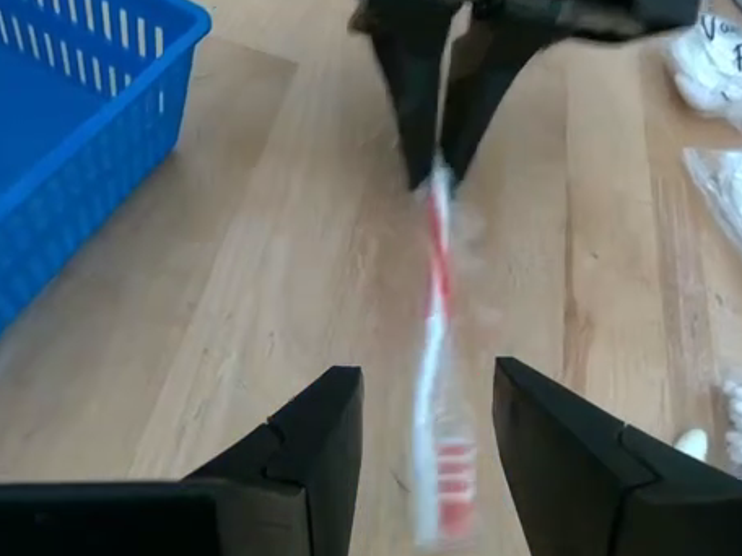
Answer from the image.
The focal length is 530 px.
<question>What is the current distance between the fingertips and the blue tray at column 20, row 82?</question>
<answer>20.6 cm</answer>
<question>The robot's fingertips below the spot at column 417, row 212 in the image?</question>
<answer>yes</answer>
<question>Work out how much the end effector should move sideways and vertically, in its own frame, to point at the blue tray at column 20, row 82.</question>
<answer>left by 15.2 cm, then up by 6.0 cm</answer>
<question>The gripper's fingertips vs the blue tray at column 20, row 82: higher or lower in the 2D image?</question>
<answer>lower</answer>
